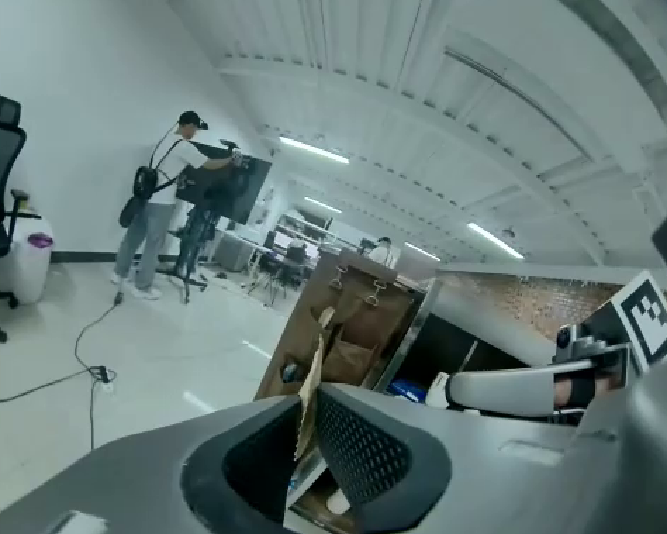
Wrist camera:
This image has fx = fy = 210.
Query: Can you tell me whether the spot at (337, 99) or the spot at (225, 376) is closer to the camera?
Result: the spot at (225, 376)
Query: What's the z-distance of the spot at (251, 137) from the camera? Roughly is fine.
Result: around 3.0 m
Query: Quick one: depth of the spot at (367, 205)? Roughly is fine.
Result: around 4.2 m
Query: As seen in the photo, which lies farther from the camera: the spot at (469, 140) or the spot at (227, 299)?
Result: the spot at (227, 299)
